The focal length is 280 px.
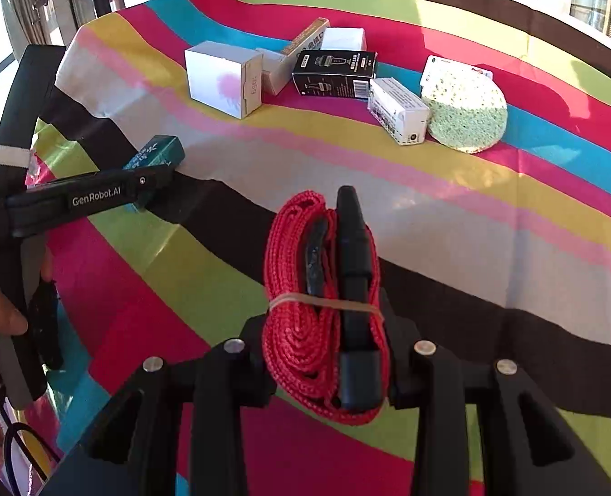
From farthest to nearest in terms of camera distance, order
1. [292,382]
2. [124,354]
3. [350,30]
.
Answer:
[350,30] → [124,354] → [292,382]

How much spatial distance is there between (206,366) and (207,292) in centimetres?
8.1

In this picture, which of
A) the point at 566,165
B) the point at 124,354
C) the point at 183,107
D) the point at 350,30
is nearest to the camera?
the point at 124,354

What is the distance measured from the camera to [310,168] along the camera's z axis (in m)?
0.198

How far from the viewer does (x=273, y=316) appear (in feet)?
0.268

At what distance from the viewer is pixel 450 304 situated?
0.125m

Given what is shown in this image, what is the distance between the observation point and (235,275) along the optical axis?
0.153m

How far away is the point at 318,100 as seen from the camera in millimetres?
264

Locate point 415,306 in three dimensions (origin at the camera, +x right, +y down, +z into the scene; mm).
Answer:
(53, 30, 128)

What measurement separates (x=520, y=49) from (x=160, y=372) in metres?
0.402

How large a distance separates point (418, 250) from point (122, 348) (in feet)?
0.590

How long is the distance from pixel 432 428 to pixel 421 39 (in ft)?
1.159

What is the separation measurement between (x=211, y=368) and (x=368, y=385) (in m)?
0.043

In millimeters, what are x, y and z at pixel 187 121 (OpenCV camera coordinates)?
(-134, -135, 266)

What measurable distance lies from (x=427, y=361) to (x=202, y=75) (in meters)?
0.310

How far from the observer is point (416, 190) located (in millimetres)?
173

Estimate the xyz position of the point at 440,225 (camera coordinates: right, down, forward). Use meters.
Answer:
(0.081, -0.013, 0.154)

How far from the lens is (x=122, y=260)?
170 millimetres

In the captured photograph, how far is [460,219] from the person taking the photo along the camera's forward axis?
15.5 cm

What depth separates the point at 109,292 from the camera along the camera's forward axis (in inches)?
6.11

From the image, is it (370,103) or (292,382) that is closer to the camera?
(292,382)

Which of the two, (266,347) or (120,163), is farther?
(120,163)

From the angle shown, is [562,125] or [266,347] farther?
[562,125]
